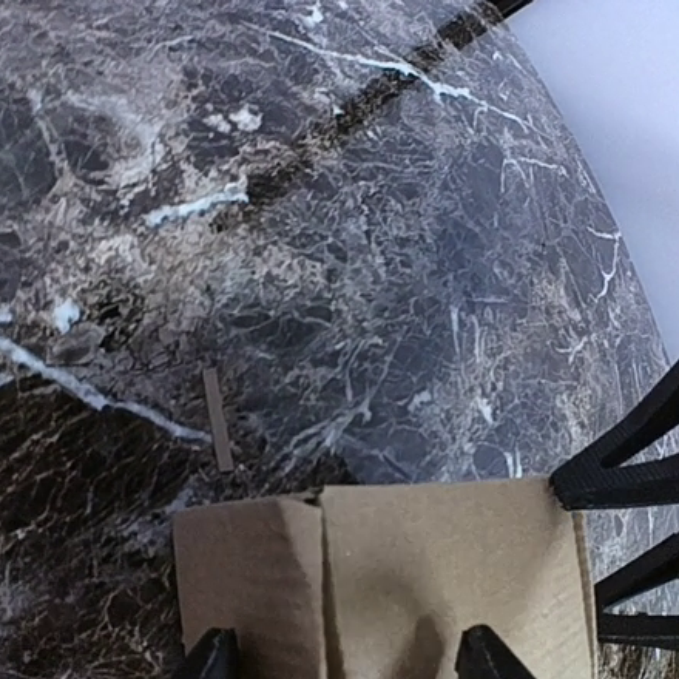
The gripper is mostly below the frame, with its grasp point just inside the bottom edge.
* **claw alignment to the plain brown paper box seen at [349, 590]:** left by 1 millimetre and up by 15 millimetres
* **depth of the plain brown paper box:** 90 millimetres
